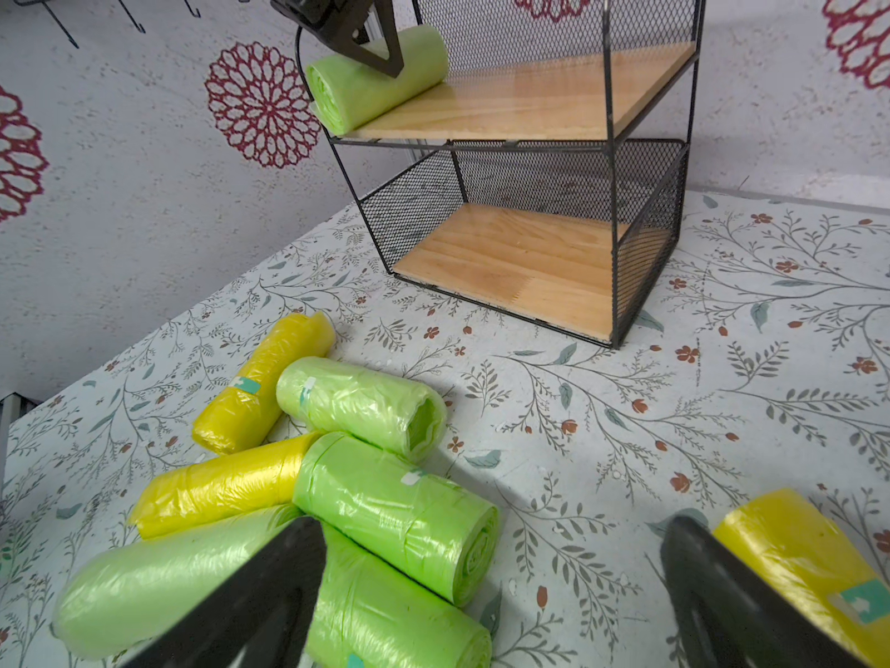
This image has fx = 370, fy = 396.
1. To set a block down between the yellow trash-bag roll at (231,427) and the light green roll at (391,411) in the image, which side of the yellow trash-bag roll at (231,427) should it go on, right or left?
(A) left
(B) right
B
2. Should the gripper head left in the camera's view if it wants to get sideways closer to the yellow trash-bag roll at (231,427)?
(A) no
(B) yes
B
